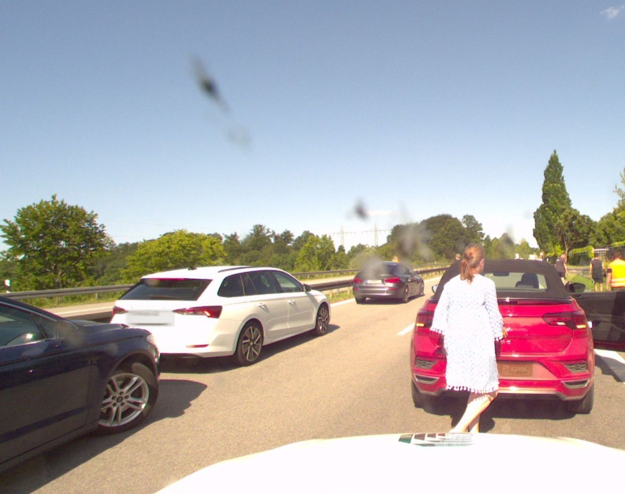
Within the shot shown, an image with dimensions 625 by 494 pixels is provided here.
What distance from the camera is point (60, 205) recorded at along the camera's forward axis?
3718 cm

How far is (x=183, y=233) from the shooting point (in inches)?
1825

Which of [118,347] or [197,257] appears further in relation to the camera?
[197,257]

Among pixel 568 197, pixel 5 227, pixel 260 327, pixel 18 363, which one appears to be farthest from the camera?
pixel 568 197

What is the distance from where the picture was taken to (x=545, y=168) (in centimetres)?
5548

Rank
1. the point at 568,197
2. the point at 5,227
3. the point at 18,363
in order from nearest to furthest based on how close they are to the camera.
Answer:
the point at 18,363 → the point at 5,227 → the point at 568,197

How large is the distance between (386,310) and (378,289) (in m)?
1.70

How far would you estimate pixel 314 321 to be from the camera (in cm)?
937

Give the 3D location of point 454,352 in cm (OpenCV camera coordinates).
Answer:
(112, 81, 345)

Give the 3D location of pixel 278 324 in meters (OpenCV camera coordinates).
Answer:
(-0.46, 1.28, 8.08)

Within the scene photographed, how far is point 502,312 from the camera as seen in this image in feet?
12.6

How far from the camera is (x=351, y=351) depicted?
7.74m

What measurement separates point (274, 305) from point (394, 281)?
821cm

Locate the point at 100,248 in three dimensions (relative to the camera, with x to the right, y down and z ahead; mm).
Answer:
(-14341, 188, 38358)

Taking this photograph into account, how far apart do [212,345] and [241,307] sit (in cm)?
74

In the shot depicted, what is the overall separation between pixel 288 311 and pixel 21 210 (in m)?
34.0

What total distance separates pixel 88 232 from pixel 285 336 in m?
33.4

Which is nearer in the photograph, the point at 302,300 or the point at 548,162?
the point at 302,300

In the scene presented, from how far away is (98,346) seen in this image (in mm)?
4397

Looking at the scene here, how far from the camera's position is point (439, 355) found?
404 centimetres

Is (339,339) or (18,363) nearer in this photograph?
(18,363)

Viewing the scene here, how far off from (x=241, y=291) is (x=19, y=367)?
3756 mm

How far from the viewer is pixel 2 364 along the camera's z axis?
141 inches
